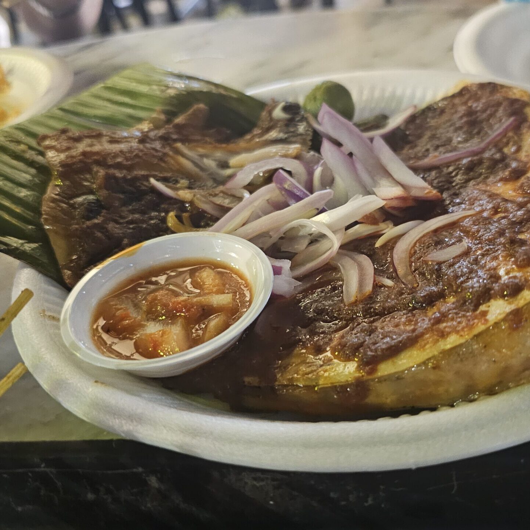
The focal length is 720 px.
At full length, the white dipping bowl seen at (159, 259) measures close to 0.07 metres.
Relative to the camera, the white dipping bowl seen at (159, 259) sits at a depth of 0.25 metres.
